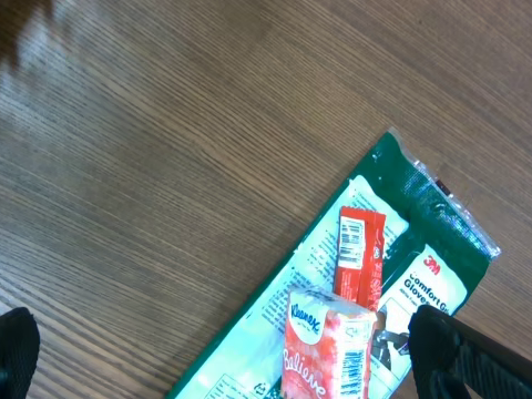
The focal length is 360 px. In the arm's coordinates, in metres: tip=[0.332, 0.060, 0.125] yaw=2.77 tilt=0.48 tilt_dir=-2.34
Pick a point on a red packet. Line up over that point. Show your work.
Red packet: pixel (361, 242)
Where the gripper would land: (181, 250)
Offset right in the image ~ 0.112 m
Offset up in the image ~ 0.006 m
Image right, in the arm's axes = (cos(yaw), sin(yaw)) = (cos(2.77), sin(2.77)) = (-0.932, 0.363)
Image up, in the arm's axes = (-sin(yaw), cos(yaw)) = (-0.363, -0.932)
Move = offset right * image right + offset up * image up = 0.112 * (-0.932, 0.363) + 0.006 * (-0.363, -0.932) = (-0.107, 0.035) m
Goal = tip + move = (0.332, 0.060) + (-0.107, 0.035) = (0.225, 0.095) m
Distance to move = sqrt((-0.107)**2 + 0.035**2) = 0.113 m
Lined up already (within 0.02 m)? 0.113 >= 0.02, so no
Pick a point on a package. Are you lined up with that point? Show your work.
Package: pixel (329, 323)
Where the gripper would land: (181, 250)
Offset right in the image ~ 0.073 m
Offset up in the image ~ -0.031 m
Image right, in the arm's axes = (cos(yaw), sin(yaw)) = (cos(2.77), sin(2.77)) = (-0.932, 0.363)
Image up, in the arm's axes = (-sin(yaw), cos(yaw)) = (-0.363, -0.932)
Move = offset right * image right + offset up * image up = 0.073 * (-0.932, 0.363) + (-0.031) * (-0.363, -0.932) = (-0.057, 0.055) m
Goal = tip + move = (0.332, 0.060) + (-0.057, 0.055) = (0.275, 0.115) m
Distance to move = sqrt((-0.057)**2 + 0.055**2) = 0.079 m
Lined up (within 0.02 m)? 0.079 >= 0.02, so no
